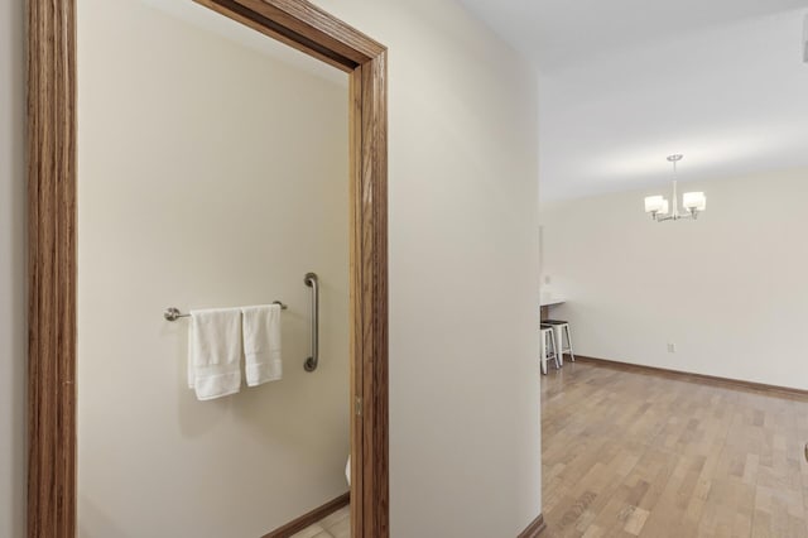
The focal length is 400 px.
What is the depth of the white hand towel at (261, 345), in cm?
191.4
